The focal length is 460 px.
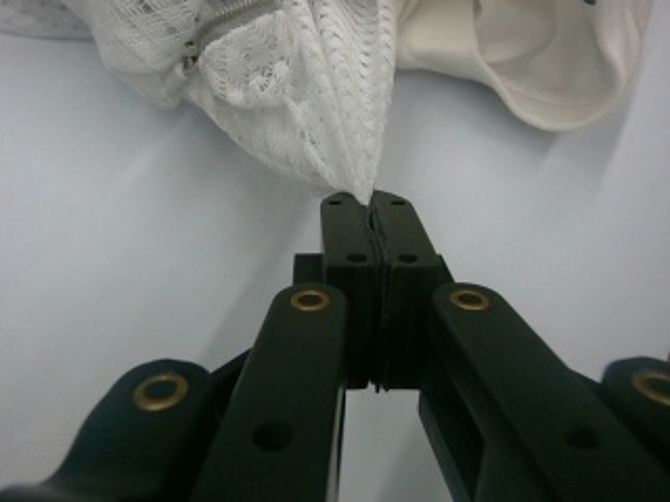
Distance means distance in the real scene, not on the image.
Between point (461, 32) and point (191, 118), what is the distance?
10.2 centimetres

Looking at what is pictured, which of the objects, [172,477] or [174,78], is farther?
[174,78]

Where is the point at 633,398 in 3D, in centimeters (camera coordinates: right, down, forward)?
(3.8, 1.9, 5.8)

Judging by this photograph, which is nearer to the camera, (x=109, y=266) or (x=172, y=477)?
(x=172, y=477)

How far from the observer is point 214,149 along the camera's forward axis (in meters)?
0.160

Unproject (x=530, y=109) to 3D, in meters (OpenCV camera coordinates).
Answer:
(0.072, -0.052, 0.167)

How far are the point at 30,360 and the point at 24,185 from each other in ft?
0.195

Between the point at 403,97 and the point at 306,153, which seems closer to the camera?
the point at 306,153

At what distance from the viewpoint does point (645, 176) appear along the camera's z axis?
0.558 feet

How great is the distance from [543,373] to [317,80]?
0.080 metres

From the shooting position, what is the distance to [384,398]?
0.134 meters

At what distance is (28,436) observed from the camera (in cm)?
12.2

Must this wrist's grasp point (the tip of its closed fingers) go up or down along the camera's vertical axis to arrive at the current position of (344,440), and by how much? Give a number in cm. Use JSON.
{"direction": "down", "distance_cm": 5.2}

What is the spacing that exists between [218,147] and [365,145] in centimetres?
7.0

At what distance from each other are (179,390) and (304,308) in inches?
0.94

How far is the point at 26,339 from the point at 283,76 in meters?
0.106

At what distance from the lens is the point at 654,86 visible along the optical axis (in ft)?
0.613

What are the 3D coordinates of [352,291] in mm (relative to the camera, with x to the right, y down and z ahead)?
(3, 8, 85)

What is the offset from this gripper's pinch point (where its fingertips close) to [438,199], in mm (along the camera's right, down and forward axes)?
(27, -20, 48)

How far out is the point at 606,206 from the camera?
0.164 metres

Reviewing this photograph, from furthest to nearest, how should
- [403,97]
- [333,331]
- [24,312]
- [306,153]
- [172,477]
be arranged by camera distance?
[403,97], [24,312], [306,153], [333,331], [172,477]

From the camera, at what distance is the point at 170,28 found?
0.125m

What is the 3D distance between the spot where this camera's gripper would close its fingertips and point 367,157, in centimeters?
2.5

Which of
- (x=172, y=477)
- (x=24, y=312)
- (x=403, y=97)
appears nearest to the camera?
(x=172, y=477)

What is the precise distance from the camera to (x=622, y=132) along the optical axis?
177mm

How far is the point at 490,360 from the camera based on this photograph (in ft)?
0.204

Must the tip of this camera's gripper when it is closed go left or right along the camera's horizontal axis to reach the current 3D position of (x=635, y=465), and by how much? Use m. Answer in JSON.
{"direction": "right", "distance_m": 0.022}
